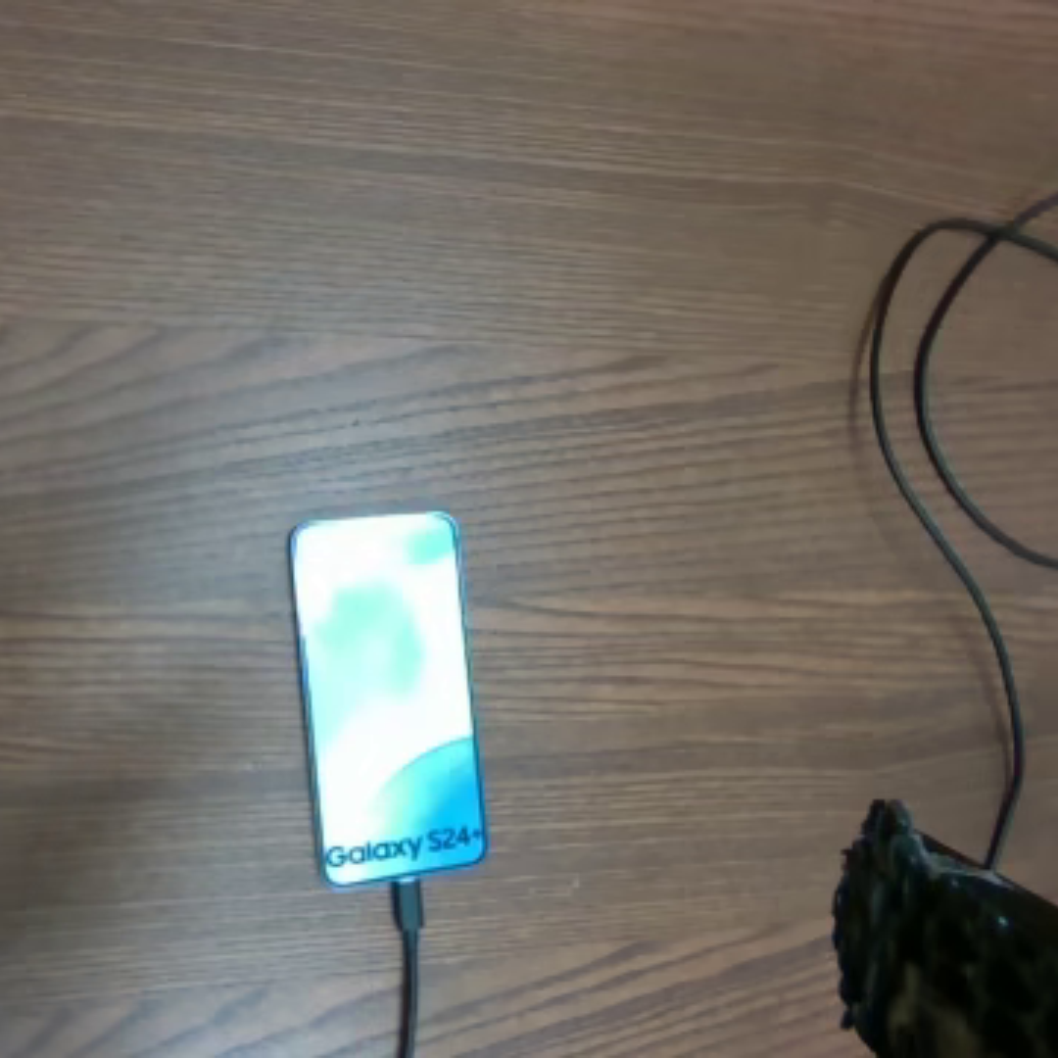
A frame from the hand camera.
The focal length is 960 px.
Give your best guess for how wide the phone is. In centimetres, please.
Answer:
7.4
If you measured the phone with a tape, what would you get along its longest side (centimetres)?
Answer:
15.7
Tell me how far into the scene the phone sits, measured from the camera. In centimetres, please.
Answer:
41.8
